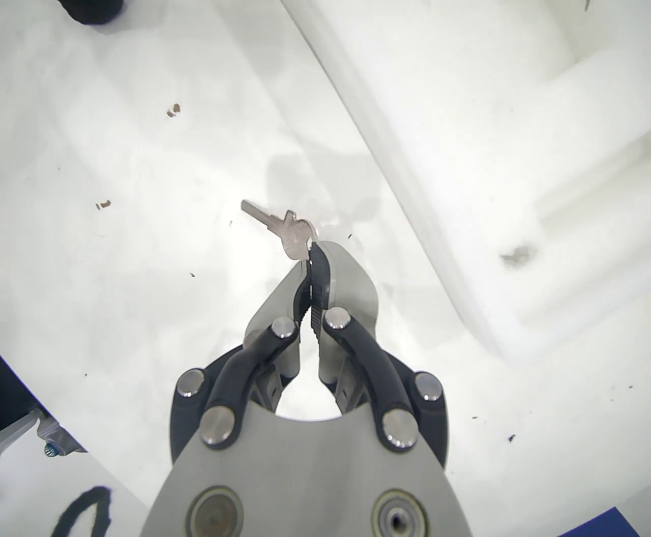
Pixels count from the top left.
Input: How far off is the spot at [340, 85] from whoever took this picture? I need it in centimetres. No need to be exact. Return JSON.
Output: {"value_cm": 12}
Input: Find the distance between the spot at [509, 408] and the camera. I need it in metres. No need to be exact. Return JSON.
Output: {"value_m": 0.18}
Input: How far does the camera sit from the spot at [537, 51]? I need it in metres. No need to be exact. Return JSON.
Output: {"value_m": 0.10}
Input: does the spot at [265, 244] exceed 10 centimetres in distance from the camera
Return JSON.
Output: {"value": true}
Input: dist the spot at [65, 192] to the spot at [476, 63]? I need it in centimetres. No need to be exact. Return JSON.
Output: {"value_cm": 26}
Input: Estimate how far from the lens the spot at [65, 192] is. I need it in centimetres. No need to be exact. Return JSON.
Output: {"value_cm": 16}
